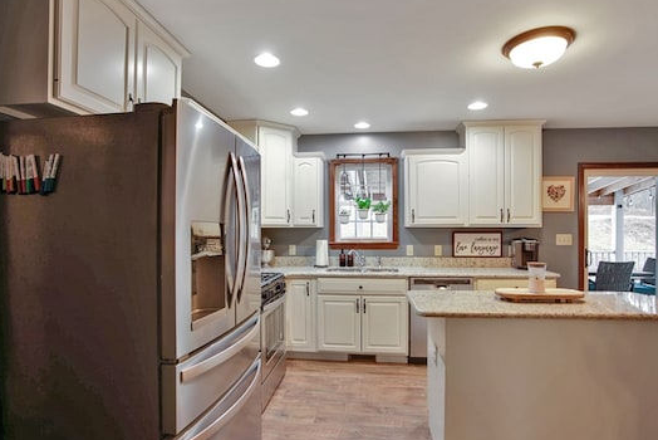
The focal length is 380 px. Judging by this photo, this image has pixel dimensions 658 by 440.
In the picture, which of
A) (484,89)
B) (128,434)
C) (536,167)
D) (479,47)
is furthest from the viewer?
(536,167)

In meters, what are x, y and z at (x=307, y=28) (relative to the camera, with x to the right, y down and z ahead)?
(-0.12, -1.04, 2.12)

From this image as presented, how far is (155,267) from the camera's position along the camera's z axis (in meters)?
1.30

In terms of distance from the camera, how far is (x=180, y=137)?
132 centimetres

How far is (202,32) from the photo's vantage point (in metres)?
2.15

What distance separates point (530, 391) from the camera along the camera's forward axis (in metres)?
1.87

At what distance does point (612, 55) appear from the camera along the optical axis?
244 cm

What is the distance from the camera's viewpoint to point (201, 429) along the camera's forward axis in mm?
1408

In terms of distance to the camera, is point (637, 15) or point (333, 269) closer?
point (637, 15)

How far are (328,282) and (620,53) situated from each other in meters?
2.72

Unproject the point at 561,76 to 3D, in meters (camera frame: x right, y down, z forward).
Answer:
(1.65, -1.02, 2.77)

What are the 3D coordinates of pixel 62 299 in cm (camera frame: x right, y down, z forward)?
(-95, 28, 134)

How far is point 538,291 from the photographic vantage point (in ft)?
6.79

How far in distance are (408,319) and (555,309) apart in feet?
6.07

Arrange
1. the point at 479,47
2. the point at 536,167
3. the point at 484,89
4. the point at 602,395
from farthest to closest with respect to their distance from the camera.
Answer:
the point at 536,167, the point at 484,89, the point at 479,47, the point at 602,395

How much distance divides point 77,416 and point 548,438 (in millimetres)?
2076

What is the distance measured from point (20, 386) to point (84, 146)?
0.91m

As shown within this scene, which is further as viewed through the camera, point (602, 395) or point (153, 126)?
point (602, 395)

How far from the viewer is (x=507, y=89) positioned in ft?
9.96

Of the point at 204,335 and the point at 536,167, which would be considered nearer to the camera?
the point at 204,335

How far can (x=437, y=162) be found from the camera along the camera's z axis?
392 centimetres

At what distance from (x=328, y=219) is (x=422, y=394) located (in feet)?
6.70

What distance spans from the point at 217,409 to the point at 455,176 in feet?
10.4
